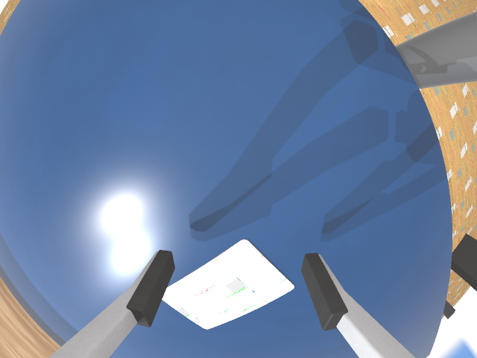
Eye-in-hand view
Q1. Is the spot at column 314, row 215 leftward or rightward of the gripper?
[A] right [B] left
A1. A

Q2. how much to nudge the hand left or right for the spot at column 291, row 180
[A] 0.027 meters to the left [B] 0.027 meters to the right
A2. B

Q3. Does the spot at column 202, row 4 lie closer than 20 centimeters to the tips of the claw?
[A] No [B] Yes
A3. B

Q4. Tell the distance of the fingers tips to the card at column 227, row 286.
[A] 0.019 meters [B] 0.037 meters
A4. B

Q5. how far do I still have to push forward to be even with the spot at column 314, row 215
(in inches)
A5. 0.7 inches

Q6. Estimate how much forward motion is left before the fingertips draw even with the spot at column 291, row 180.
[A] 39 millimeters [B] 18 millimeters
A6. B

